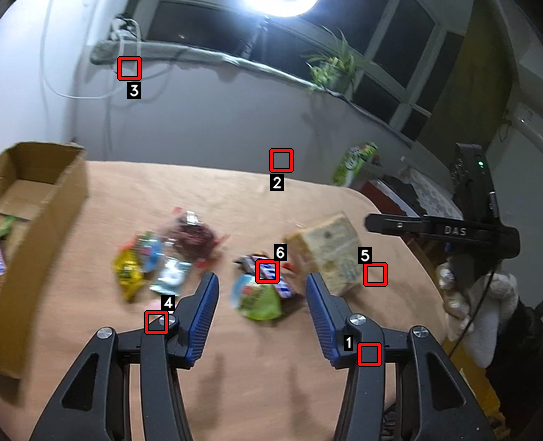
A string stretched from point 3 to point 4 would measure 708 mm.
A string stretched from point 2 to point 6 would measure 716 mm.
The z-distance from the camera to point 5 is 313 mm.
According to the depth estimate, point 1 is 57 mm from the camera.
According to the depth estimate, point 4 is 71 mm from the camera.
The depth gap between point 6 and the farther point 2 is 651 mm.
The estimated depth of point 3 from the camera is 432 mm.
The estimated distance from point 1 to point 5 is 290 mm.
